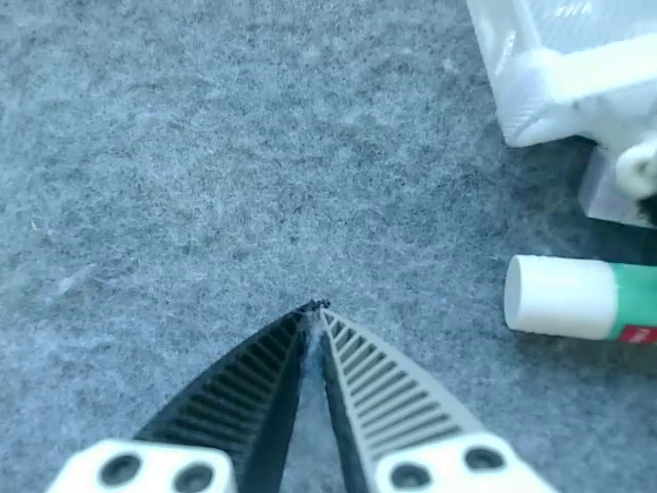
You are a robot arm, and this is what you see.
(1) Check which of pixel x=215, y=74 and the glue stick located at x=580, y=298 is farther from the camera.
A: pixel x=215, y=74
B: the glue stick located at x=580, y=298
Solution: A
(2) How far does the camera sit from pixel x=313, y=330?
A: 3 cm
B: 12 cm
C: 27 cm
D: 6 cm
Solution: B
(3) Tell me the distance between the camera and pixel x=645, y=172.
A: 17 cm
B: 27 cm
C: 11 cm
D: 43 cm
Solution: C
(4) Less than 6.4 cm from the camera: is that where pixel x=86, y=253 is?
A: No
B: Yes
Solution: A
